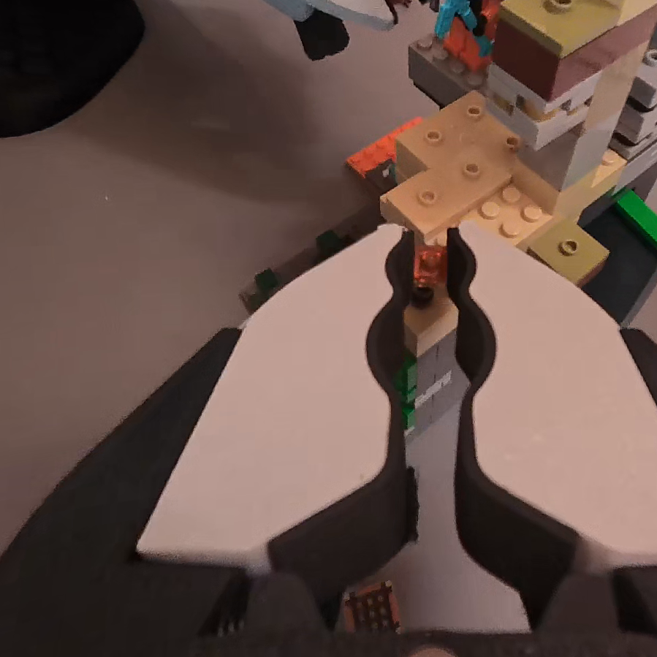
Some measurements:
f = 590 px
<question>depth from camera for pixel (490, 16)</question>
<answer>158 millimeters.</answer>
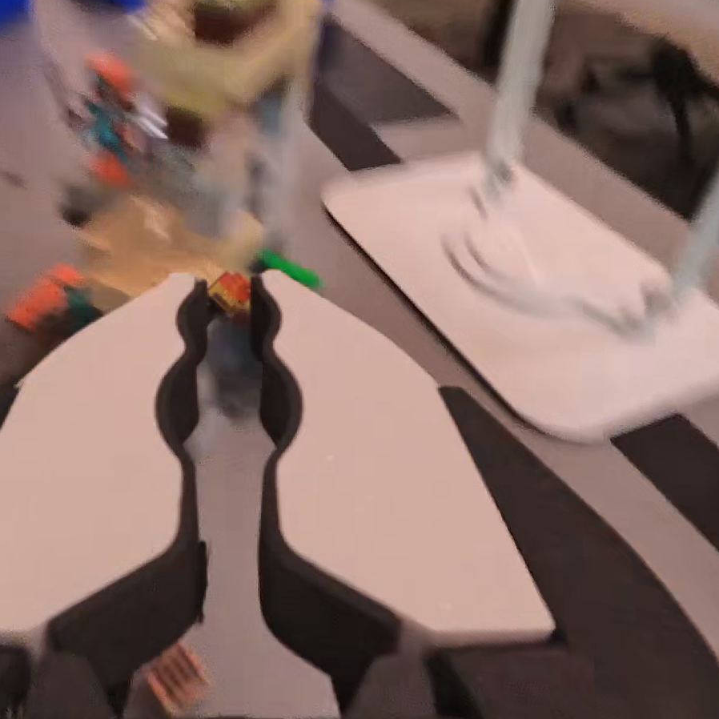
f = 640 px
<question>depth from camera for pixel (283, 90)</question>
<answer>219 millimeters.</answer>
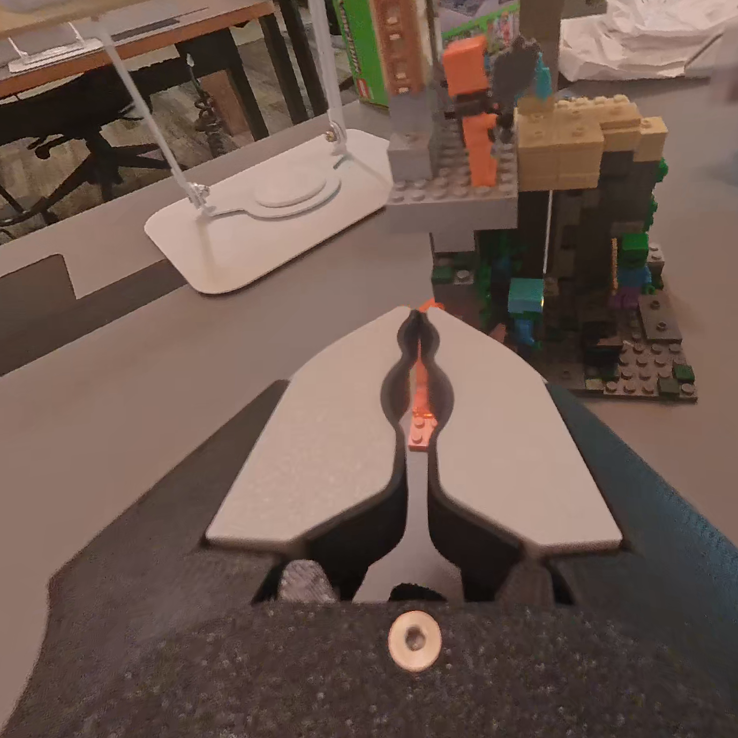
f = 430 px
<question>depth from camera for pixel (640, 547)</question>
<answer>60 millimeters.</answer>
